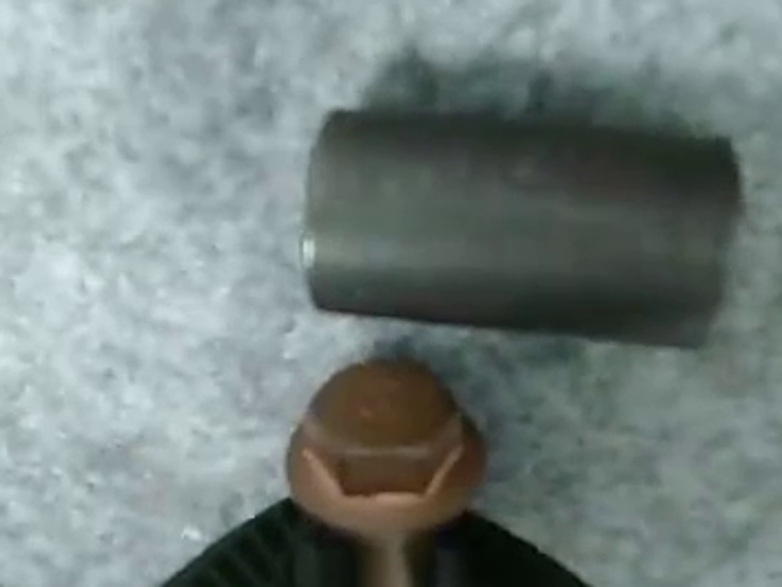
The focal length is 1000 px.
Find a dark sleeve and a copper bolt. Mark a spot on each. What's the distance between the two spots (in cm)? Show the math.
Dark sleeve: at (523, 229), depth ~ 8.6 cm
Copper bolt: at (386, 439), depth ~ 10.1 cm
Offset in the image plane ~ 2.3 cm
Depth offset = 10.1 - 8.6 = 1.5 cm
Distance = sqrt(offset in the image plane**2 + depth offset**2) = sqrt(2.3**2 + 1.5**2) = 2.7 cm
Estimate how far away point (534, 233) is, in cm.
8.5
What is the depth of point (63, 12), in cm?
9.4
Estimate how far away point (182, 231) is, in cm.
10.5
